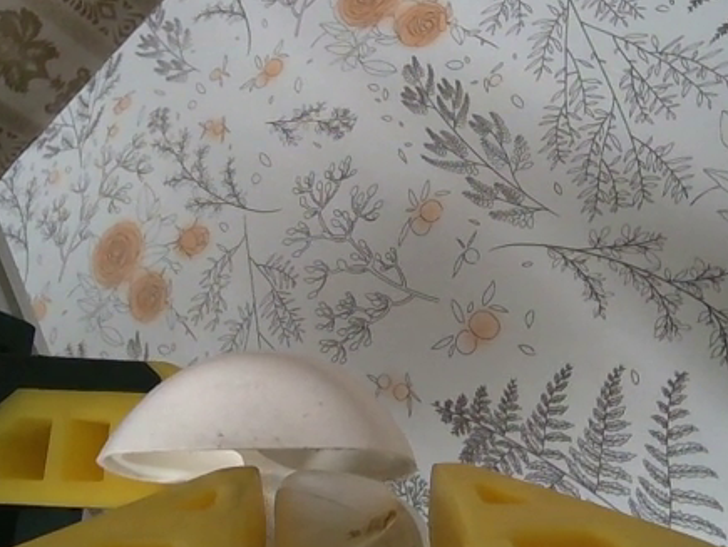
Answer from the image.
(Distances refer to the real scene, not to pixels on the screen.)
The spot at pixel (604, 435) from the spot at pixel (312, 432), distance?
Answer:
172 mm
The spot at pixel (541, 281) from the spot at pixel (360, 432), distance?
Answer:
179 mm
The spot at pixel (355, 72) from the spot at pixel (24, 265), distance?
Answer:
246 mm
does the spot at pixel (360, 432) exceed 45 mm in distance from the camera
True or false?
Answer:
true
